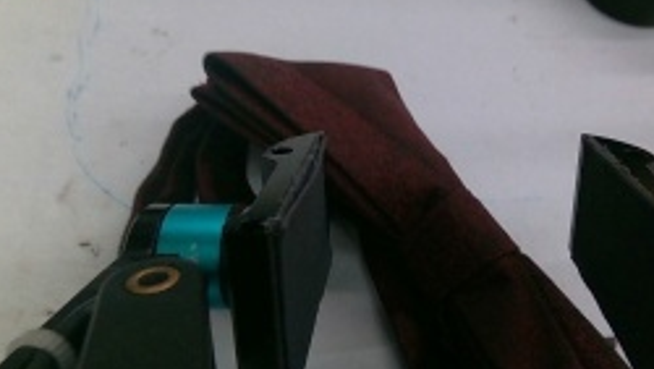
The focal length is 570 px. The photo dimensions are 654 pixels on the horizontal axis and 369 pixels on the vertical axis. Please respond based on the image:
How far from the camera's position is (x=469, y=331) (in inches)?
3.59

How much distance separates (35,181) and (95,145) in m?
0.015

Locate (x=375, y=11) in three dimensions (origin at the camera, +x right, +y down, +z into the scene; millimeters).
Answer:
(16, -55, 178)

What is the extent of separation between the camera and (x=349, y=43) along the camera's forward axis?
0.553ft

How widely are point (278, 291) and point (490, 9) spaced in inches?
5.90

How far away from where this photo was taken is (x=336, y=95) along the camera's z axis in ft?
0.392

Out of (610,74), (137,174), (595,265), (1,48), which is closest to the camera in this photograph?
(595,265)

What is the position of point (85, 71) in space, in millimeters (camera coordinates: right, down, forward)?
(-61, -29, 152)

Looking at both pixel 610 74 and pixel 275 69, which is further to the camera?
pixel 610 74

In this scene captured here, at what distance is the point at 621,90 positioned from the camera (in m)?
0.171

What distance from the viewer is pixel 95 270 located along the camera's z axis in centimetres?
12.2

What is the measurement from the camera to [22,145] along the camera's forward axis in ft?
0.451

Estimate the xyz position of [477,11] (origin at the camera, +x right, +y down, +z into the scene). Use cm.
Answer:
(5.1, -5.8, 18.5)

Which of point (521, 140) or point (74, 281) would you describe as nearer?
point (74, 281)

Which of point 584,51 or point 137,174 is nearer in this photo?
point 137,174

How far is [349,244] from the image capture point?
0.116 meters

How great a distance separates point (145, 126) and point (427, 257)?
81 millimetres

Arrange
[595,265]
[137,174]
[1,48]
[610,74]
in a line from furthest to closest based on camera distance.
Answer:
[610,74] > [1,48] > [137,174] > [595,265]

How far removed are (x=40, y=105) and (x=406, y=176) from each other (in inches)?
3.70

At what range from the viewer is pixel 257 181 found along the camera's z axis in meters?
0.122

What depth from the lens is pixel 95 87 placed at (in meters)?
0.149

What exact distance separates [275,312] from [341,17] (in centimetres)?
12.4
